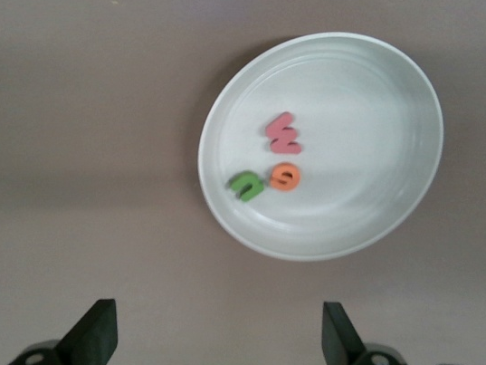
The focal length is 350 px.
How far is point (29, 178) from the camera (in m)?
0.302
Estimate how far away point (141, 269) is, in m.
0.357
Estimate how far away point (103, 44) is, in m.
0.256
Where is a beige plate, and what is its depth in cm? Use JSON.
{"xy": [397, 208], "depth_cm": 31.9}
